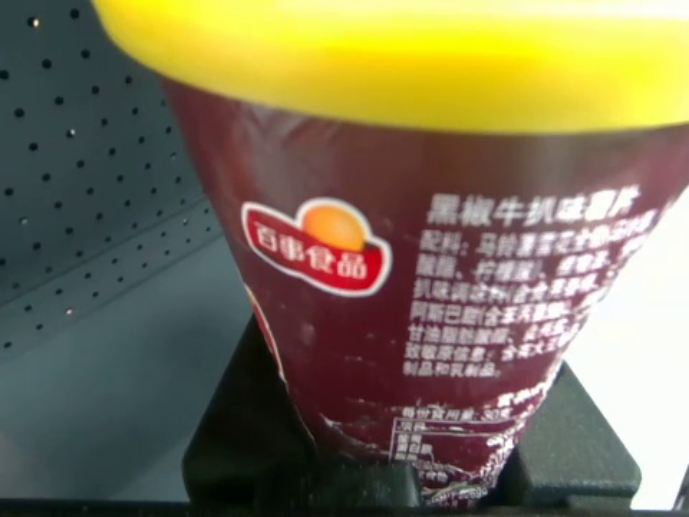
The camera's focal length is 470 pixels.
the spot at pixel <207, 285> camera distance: 0.45 meters
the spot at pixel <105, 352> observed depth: 0.38 meters
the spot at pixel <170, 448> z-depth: 0.33 meters
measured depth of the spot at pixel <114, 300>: 0.41 meters
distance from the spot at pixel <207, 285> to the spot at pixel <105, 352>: 0.10 meters
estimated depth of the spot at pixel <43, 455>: 0.32 meters
